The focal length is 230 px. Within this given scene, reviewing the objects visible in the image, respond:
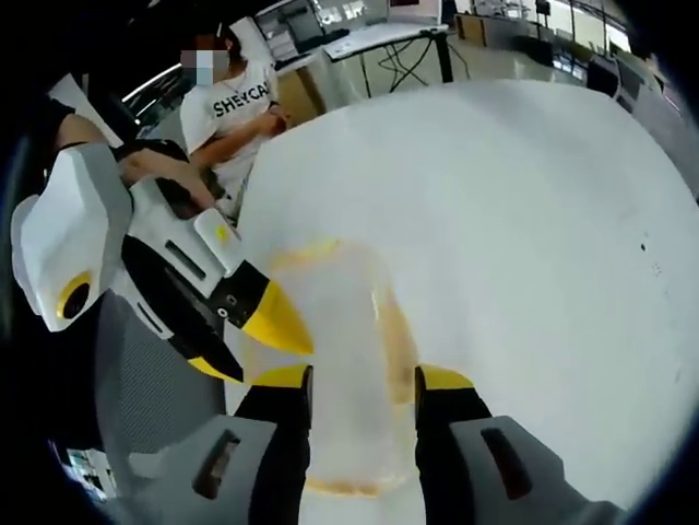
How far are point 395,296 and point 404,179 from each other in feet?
0.504

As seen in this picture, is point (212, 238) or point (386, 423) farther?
point (386, 423)

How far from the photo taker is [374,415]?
0.560 feet

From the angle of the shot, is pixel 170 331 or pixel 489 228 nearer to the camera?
pixel 170 331

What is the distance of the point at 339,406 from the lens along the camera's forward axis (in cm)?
18.3

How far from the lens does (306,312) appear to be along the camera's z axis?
0.236 m

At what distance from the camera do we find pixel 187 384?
22.0 centimetres

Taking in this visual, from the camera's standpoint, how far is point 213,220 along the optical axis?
0.244 ft

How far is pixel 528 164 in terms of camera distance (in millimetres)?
230

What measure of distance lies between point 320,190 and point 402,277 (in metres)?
0.178

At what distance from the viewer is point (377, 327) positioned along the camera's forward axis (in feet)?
0.676

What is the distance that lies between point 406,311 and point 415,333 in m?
0.022

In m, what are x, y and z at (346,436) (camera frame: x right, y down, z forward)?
(-0.010, 0.154, 0.167)

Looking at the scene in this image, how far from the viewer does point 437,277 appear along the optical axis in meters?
0.210

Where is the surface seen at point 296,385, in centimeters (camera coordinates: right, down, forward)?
(-2.5, 4.8, 8.2)

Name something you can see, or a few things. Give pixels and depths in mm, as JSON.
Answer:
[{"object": "container", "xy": [350, 328], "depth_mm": 214}, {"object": "white shirt", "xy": [235, 104], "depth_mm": 523}]

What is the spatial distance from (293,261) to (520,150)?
13.98 inches
